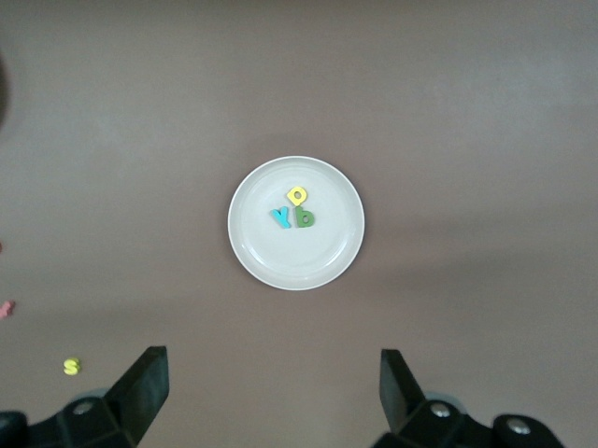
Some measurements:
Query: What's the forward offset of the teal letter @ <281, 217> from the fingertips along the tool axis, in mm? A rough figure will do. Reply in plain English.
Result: Still 379 mm.
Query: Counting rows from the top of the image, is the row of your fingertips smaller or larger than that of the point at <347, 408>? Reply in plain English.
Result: The row number is smaller for the fingertips.
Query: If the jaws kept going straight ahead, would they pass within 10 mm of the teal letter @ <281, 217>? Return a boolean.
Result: false
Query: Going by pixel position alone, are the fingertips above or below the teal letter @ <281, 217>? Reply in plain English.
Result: In the photo, the fingertips are below the teal letter @ <281, 217>.
